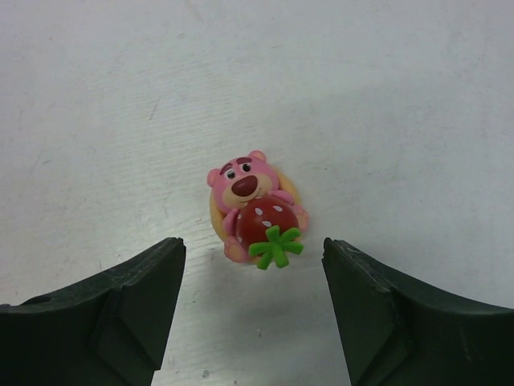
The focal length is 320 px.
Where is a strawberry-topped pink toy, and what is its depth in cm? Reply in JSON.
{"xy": [259, 219], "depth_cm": 14.6}
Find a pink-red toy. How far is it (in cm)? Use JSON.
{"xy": [246, 178], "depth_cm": 16.5}
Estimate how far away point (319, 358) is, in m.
0.179
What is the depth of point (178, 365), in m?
0.182
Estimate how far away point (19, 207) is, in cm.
20.8
